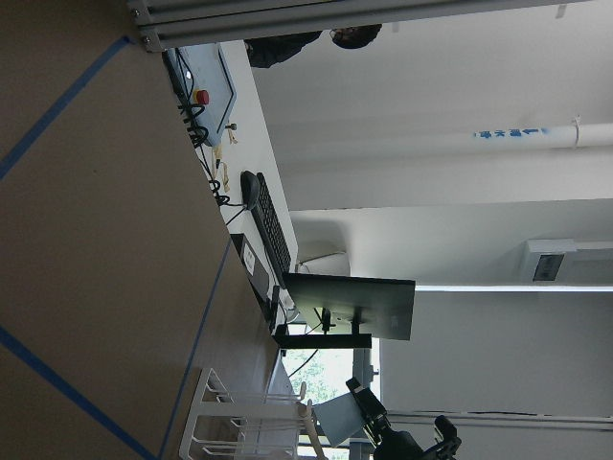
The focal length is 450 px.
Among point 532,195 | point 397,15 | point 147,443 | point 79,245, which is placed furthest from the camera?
point 532,195

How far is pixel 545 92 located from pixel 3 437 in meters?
2.907

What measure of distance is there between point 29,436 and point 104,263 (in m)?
0.174

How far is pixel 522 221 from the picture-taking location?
7.829 feet

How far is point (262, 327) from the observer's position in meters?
1.011

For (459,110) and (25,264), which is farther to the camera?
(459,110)

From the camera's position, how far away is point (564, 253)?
2.401 m

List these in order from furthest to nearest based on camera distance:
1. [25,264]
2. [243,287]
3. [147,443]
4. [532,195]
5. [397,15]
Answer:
[532,195] → [243,287] → [147,443] → [397,15] → [25,264]

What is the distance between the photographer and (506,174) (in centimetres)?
240.6

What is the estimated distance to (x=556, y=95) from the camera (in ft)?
8.406

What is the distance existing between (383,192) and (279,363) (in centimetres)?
154.3

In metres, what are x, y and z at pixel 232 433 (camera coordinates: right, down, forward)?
(-0.134, 0.362, 0.801)

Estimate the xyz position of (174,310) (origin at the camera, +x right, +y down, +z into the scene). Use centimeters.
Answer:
(-18.3, 10.8, 61.6)

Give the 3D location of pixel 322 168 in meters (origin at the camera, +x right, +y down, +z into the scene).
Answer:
(0.092, -0.388, 2.680)

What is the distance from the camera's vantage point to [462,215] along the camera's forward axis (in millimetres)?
2397

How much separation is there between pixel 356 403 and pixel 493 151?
2.089 m

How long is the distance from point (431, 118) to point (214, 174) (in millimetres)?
2085

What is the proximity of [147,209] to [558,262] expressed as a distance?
8.179 ft

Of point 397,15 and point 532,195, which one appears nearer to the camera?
point 397,15

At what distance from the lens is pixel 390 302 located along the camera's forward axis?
3.652 ft

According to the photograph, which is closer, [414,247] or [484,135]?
[484,135]

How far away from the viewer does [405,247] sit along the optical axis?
263.9cm

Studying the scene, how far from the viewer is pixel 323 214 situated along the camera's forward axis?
2.505 meters
